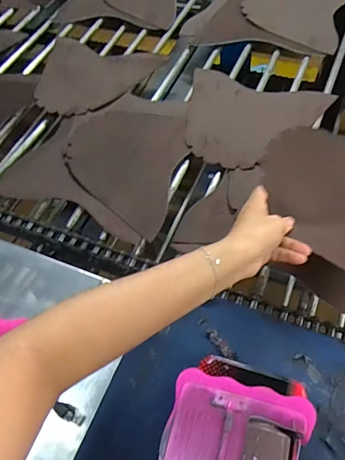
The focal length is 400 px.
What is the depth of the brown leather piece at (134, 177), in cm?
64.3
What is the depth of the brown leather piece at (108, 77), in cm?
77.0
